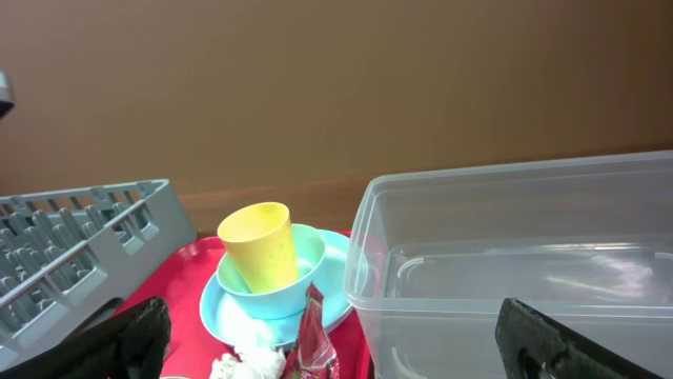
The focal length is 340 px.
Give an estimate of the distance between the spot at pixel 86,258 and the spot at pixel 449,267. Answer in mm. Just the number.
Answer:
398
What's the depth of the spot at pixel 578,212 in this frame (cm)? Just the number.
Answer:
33.4
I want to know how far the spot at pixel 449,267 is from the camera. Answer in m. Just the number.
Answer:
0.364
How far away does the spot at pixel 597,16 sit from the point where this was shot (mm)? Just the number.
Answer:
469
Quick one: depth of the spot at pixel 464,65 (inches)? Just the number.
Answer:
20.7
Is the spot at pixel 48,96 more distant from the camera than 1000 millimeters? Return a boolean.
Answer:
false
